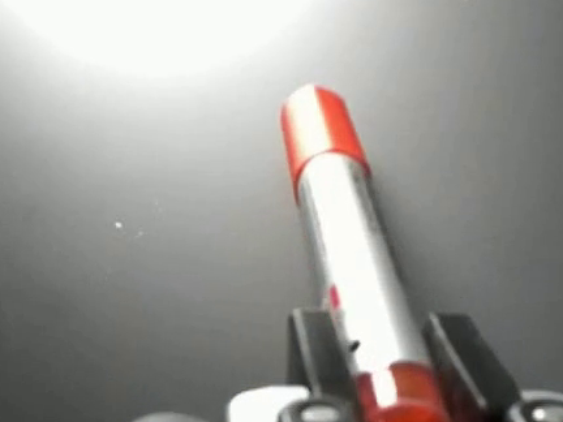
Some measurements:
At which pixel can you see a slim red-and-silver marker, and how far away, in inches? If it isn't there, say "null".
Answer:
(x=365, y=268), 7.2 inches
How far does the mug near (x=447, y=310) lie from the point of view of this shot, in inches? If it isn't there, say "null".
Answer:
null
